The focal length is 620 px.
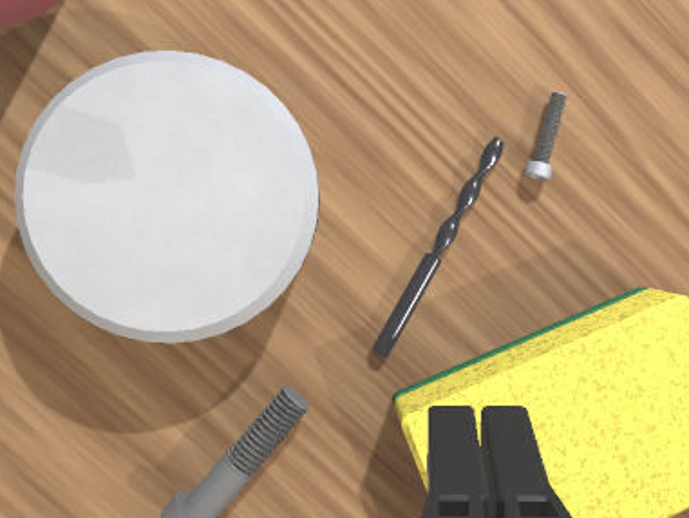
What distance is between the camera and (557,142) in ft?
0.717

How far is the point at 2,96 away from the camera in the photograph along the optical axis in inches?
8.37

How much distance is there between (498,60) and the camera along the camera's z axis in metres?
0.216

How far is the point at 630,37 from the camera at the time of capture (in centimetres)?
21.7

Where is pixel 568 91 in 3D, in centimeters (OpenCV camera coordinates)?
(8.2, -6.1, 21.8)

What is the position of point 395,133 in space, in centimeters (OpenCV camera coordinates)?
(1.8, -4.5, 21.7)

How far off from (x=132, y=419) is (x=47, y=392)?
29 millimetres

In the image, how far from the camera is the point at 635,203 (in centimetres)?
22.1

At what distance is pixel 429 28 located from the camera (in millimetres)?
215

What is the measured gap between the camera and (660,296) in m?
0.202

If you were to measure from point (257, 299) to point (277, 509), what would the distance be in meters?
0.085

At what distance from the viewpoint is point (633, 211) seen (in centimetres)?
22.1
